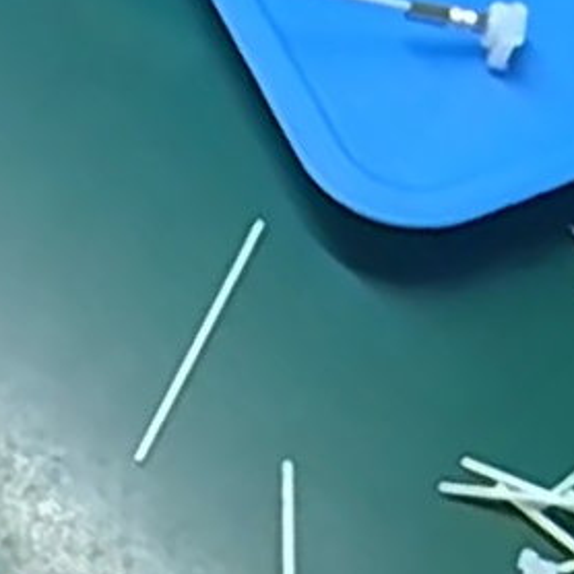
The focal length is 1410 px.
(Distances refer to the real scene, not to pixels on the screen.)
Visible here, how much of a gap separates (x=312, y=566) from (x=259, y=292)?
81 millimetres

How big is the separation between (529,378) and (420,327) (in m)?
0.034

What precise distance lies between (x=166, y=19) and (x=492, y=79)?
101 mm

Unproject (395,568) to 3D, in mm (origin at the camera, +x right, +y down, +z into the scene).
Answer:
(28, 73, 360)

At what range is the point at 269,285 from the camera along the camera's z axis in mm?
397

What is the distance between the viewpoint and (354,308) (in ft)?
1.304

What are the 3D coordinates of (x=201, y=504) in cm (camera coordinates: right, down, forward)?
(-2.2, 5.7, 36.5)

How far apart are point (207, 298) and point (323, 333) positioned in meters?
0.034

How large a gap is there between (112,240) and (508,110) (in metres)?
0.125

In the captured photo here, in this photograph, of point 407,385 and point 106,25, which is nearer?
point 407,385

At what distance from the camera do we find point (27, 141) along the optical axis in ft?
1.360

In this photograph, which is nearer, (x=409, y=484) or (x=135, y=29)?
(x=409, y=484)

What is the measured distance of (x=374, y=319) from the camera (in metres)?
0.396

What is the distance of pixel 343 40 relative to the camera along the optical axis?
1.408 feet

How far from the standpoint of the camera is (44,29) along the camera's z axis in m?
0.434

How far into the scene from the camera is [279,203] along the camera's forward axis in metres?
0.408

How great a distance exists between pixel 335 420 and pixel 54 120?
124 mm

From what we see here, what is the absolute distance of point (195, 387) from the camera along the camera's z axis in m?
0.381

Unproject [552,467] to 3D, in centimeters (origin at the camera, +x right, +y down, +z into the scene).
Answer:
(7.1, 4.8, 37.5)

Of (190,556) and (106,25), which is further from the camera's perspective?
(106,25)

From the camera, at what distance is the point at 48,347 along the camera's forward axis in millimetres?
386
